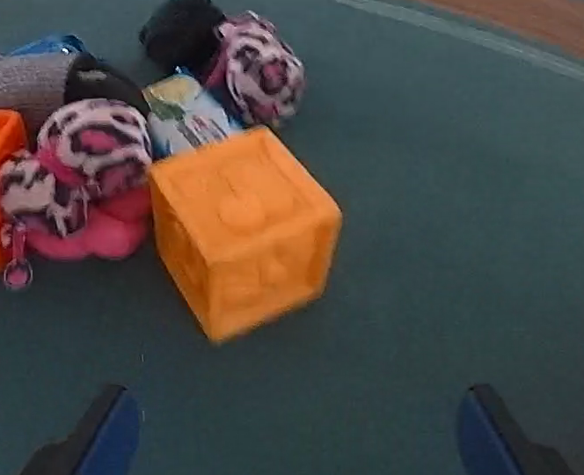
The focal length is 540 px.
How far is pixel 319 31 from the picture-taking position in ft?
1.27

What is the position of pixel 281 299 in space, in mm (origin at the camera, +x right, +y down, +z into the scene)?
(-4, 25, 214)

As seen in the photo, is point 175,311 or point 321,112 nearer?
point 175,311

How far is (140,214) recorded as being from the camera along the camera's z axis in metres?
0.22

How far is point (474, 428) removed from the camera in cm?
9.7

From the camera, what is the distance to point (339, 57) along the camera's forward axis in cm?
36.4

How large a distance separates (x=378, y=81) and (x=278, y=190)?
0.617 ft

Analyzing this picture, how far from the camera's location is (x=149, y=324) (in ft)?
0.70

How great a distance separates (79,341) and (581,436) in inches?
8.50

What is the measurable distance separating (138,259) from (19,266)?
5.4cm

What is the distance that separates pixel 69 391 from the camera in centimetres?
19.0

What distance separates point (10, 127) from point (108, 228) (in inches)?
2.53

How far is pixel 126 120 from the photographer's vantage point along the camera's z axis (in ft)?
0.67

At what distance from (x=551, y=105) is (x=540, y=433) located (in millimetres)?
264

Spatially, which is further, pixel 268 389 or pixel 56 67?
pixel 56 67

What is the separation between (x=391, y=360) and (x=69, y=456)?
0.16 metres

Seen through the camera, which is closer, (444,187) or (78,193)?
(78,193)

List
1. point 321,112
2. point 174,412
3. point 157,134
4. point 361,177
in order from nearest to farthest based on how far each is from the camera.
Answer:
point 174,412 → point 157,134 → point 361,177 → point 321,112

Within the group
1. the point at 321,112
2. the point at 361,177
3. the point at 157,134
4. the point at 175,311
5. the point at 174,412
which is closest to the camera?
the point at 174,412

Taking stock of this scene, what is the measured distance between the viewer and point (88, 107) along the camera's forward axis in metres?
0.20

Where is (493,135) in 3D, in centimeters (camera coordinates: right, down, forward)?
(12.9, -6.6, 32.6)

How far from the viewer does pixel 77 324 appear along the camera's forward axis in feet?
0.69

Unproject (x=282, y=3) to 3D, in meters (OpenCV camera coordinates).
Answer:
(-0.008, -0.192, 0.414)
